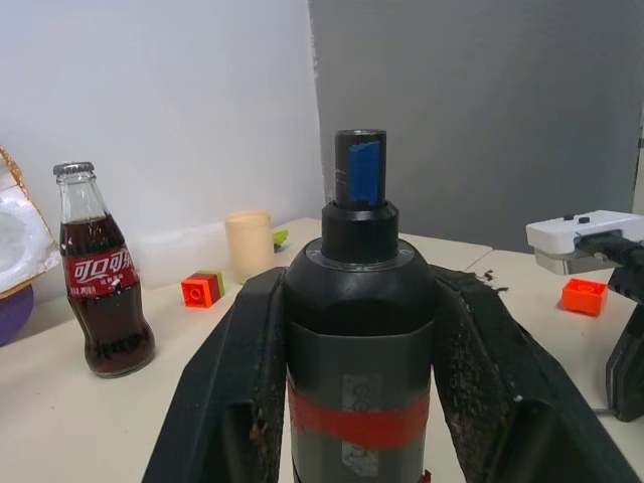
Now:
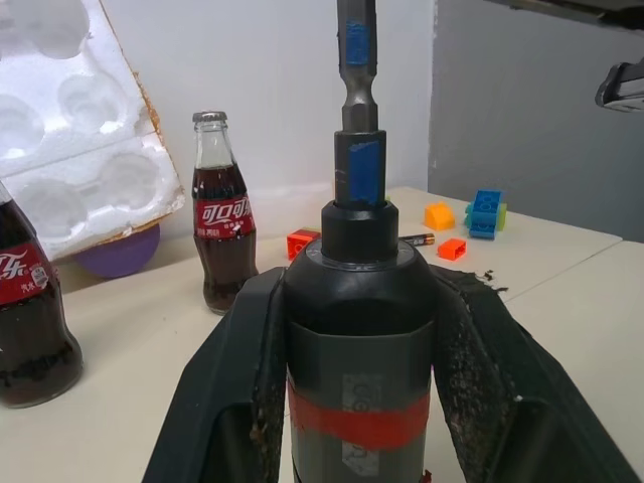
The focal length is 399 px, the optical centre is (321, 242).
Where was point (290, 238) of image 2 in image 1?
[184, 284]
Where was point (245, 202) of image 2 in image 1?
[123, 254]
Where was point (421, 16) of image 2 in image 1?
[300, 58]
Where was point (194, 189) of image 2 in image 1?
[62, 246]
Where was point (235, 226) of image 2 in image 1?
[114, 281]
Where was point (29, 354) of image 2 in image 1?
out of view
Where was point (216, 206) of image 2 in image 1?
[89, 262]
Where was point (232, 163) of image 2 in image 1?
[105, 214]
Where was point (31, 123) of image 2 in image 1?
out of view
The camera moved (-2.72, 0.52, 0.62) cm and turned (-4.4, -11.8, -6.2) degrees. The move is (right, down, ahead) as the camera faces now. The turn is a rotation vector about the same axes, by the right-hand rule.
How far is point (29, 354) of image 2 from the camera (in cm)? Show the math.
Match in image 1: out of view, so can't triangulate
Depth ≈ 26.2 cm
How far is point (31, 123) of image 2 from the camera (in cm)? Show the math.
Match in image 1: out of view, so can't triangulate
Depth ≈ 37.4 cm
